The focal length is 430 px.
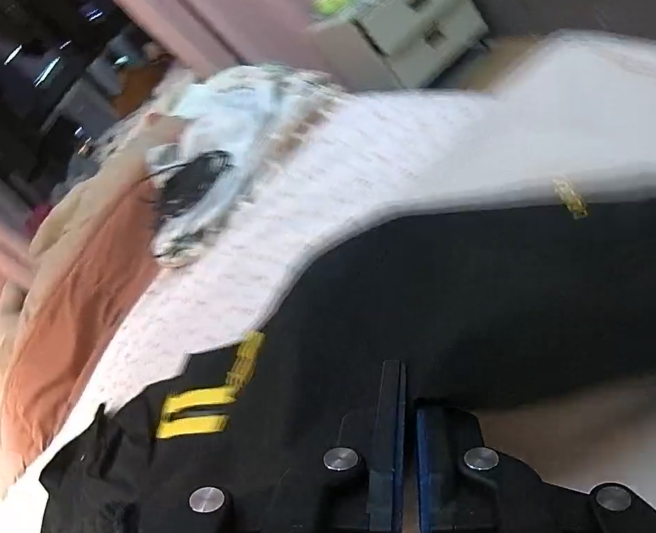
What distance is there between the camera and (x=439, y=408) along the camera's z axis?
98mm

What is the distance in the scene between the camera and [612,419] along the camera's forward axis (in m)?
0.144

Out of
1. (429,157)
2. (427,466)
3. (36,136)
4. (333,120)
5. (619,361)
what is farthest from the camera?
(36,136)

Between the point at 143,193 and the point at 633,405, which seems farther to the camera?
the point at 143,193

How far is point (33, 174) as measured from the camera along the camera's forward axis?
1.611 metres

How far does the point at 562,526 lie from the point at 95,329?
91.7 centimetres

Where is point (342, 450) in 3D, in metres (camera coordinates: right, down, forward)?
(0.002, 0.036, 0.081)

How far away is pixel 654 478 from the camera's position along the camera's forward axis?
12.3 centimetres

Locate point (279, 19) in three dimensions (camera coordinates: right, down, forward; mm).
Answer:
(-192, -825, 1321)

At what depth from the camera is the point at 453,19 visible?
1134 millimetres

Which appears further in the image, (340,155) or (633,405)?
(340,155)

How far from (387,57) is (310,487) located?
1236 millimetres

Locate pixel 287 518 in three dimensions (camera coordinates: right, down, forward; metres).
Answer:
(-0.008, 0.041, 0.064)

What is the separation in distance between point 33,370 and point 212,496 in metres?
1.010

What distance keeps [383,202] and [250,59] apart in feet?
3.945

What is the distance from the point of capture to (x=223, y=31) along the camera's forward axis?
50.22 inches

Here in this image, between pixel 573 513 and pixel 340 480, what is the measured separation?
0.140 ft

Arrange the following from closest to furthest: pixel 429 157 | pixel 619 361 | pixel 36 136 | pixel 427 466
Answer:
pixel 427 466 < pixel 619 361 < pixel 429 157 < pixel 36 136

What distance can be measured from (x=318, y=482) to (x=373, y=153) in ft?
1.330

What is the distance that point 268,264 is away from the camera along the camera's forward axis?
18.81 inches

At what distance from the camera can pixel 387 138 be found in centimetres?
44.6

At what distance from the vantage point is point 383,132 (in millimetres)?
459

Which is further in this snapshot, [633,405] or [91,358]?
[91,358]
